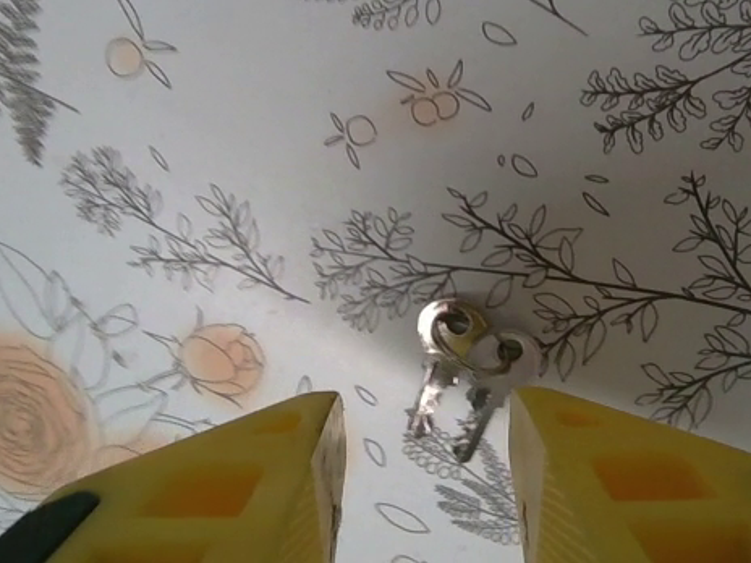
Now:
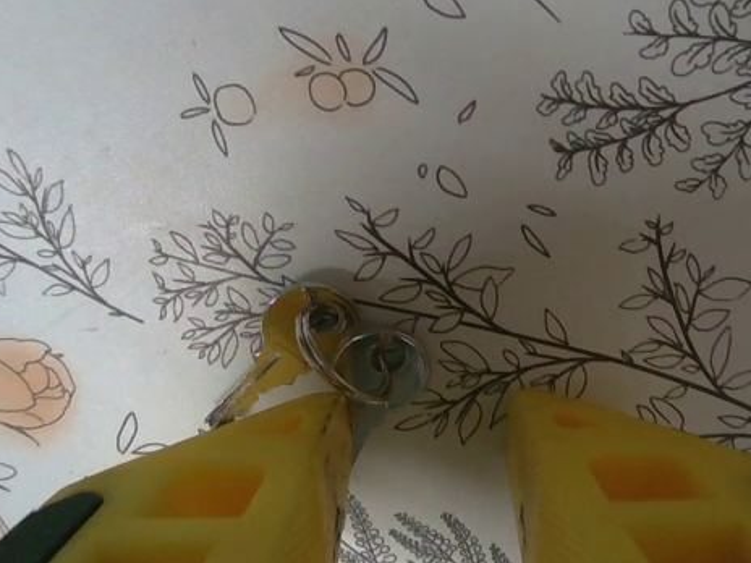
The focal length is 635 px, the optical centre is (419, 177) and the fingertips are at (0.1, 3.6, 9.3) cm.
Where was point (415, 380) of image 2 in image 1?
[517, 329]
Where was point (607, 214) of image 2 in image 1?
[649, 175]
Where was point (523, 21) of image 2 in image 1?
[559, 39]
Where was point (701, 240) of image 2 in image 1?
[731, 186]
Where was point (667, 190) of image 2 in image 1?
[695, 149]
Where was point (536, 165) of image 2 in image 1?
[586, 144]
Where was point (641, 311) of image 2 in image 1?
[692, 252]
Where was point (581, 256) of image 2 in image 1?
[635, 212]
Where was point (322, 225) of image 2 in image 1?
[432, 211]
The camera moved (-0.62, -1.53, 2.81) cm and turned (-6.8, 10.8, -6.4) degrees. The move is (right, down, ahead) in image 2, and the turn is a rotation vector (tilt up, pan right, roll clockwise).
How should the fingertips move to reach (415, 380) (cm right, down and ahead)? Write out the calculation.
Match in image 1: (517, 329)
Lens distortion: small
With the camera's turn undone = (517, 329) rotated by (6.8, -10.8, 6.4) degrees = (383, 253)
Parallax in y = 253 - 380 = -127 px
Pixels from centre = 253 - 177 = 76 px
Depth = (focal length * move down - pixels from centre * move ahead) / parallax = (635 * (-1.53) - 76 * 2.81) / (-127) = (-971.55 - 213.56) / (-127) = -1185.11 / (-127) = 9.3 cm
Right of the camera = (x - centre x) * depth / focal length = (415 - 419) * 9.3 / 635 = -0.1 cm
Down from the camera = (y - centre y) * depth / focal length = (380 - 177) * 9.3 / 635 = 3.0 cm
From the fingertips = (right, down, depth) - fingertips = (-0.1, 3.0, 9.3) - (0.1, 3.6, 9.3) = (-0.2, -0.6, 0.0) cm
Between the fingers? yes
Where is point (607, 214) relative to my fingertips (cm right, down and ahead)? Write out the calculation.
Match in image 1: (649, 175)
Lens distortion: small
With the camera's turn undone = (649, 175) rotated by (6.8, -10.8, 6.4) degrees = (525, 119)
Parallax in y = 119 - 214 = -95 px
Pixels from centre = 119 - 177 = -58 px
Depth = (focal length * move down - pixels from centre * move ahead) / parallax = (635 * (-1.53) - (-58) * 2.81) / (-95) = (-971.55 - (-162.98)) / (-95) = -808.57 / (-95) = 8.5 cm
Right of the camera = (x - centre x) * depth / focal length = (607 - 419) * 8.5 / 635 = 2.5 cm
Down from the camera = (y - centre y) * depth / focal length = (214 - 177) * 8.5 / 635 = 0.5 cm
From the fingertips = (right, down, depth) - fingertips = (2.5, 0.5, 8.5) - (0.1, 3.6, 9.3) = (2.4, -3.1, -0.8) cm
Between the fingers? no
